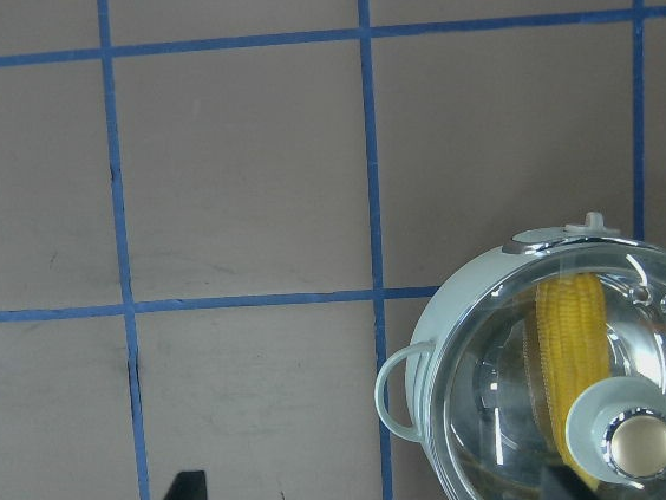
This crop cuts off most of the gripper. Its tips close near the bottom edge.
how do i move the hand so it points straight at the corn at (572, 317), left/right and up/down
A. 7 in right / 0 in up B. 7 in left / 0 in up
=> A
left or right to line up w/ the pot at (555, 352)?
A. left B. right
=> B
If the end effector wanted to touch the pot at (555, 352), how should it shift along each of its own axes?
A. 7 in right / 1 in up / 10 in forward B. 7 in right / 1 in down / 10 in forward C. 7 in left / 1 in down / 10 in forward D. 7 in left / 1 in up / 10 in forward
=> B
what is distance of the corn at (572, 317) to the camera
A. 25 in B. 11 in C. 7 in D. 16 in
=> D
